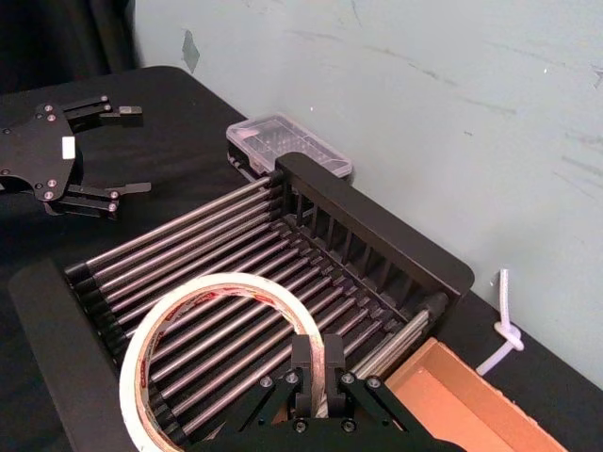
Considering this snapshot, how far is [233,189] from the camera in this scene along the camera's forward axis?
473 millimetres

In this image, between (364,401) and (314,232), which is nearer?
(364,401)

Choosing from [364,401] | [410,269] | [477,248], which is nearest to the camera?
[364,401]

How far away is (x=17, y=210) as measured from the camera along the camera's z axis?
0.43 metres

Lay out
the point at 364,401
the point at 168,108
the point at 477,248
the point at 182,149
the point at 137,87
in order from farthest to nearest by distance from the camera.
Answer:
the point at 137,87, the point at 168,108, the point at 182,149, the point at 477,248, the point at 364,401

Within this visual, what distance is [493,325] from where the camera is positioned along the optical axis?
349mm

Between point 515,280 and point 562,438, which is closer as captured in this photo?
point 562,438

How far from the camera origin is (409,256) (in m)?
0.29

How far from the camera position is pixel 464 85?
11.88 inches

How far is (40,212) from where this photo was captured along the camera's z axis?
1.395ft

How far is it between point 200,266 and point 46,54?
0.71 meters

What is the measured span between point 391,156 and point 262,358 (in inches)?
9.57

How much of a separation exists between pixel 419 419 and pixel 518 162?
21.8 cm

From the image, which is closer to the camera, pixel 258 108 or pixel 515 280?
pixel 515 280

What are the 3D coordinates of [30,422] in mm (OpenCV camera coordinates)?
(-200, 140, 269)

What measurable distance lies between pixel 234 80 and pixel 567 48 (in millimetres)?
467

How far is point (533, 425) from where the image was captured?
0.823 feet

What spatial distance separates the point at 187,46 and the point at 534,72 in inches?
23.51

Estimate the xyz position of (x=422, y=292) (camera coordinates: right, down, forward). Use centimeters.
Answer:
(9.5, 4.9, 29.7)

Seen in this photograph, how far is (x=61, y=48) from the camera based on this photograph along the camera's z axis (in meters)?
0.76

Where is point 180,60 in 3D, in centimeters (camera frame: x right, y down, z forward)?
(-24.1, -33.5, 72.2)

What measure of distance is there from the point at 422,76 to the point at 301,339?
0.27 m

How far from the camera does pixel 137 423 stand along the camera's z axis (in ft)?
0.53
